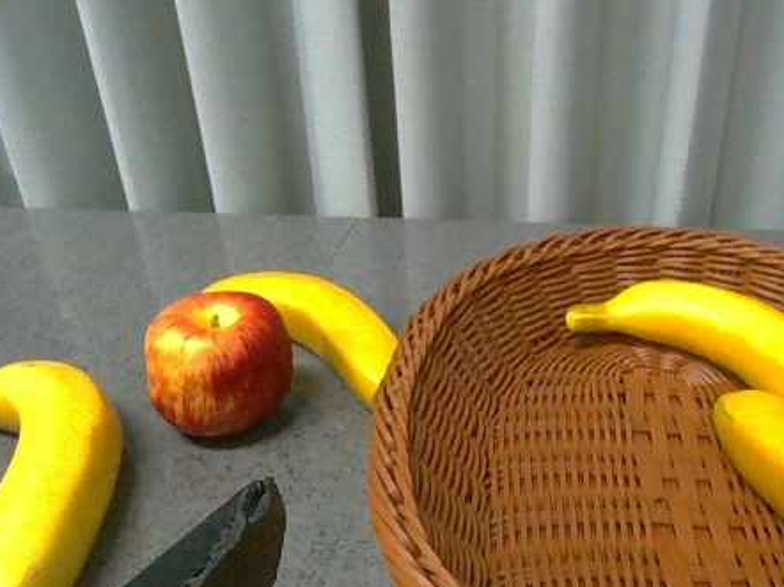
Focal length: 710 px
Give the depth of the apple at pixel column 219, row 344 relative to the camera. A rough figure will do.
Approx. 335 millimeters
Using depth, how far is the apple at pixel column 219, row 344 from the basket at pixel column 579, row 547? A rough figure will do.
Approx. 190 millimeters
Estimate the apple at pixel column 219, row 344's real width, not how big it looks in the image. A rough figure will do.
Approx. 68 millimeters
How far off is the basket at pixel column 579, row 547 from whoever took this picture? A rough figure will do.
Approx. 284 millimeters
